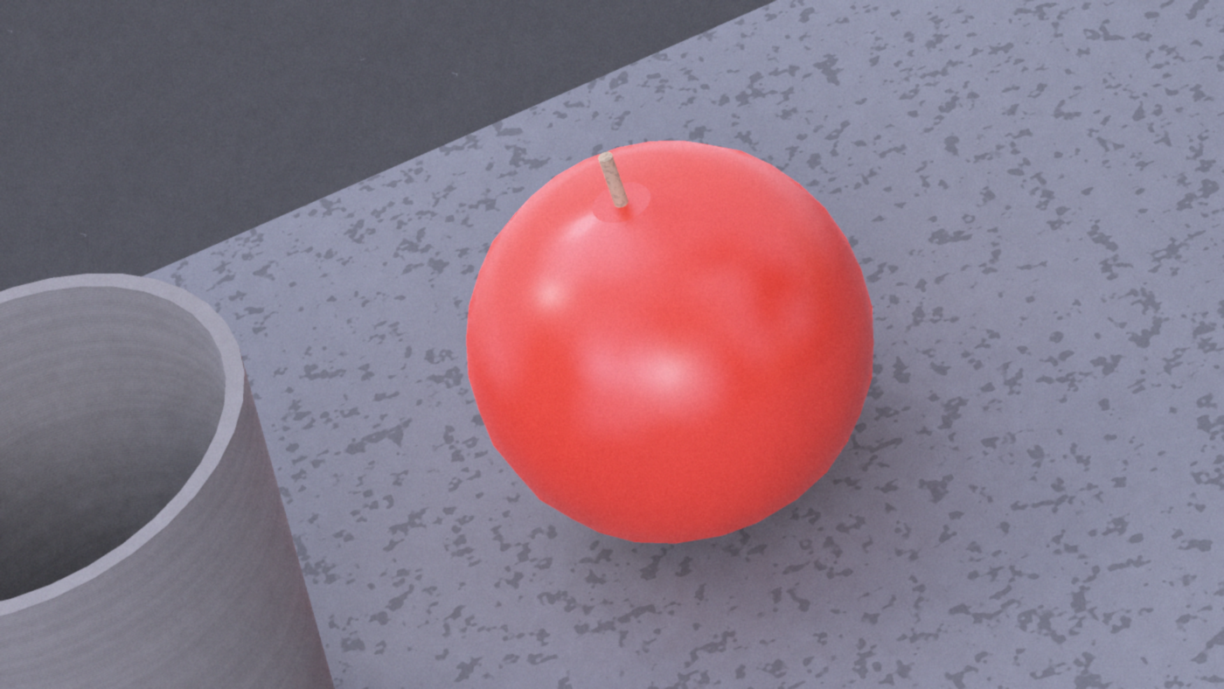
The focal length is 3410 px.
Check: the spot at 240,525 nearer than 40 centimetres to camera? Write 1 for yes and 0 for no. 0
nearer the camera? the spot at 30,615 or the spot at 414,554 The spot at 30,615
Measure the straight-line distance from the spot at 518,293 to the spot at 258,385. No need to be exact. Don't use digits. Eleven centimetres
Depth to the spot at 253,662, please. No need to be exact. Don't use digits. Fifty-three centimetres
Looking at this photo, is the spot at 518,293 or the spot at 258,385 farther from where the picture was taken? The spot at 258,385
How far does the spot at 868,380 lie from the point of view of this shot? No need to be exact. Don't use digits. Fifty-nine centimetres
If you measured straight from the spot at 868,380 to the spot at 414,554 with a ruler, what would you get? No need to be exact. Don't use digits. Nine centimetres
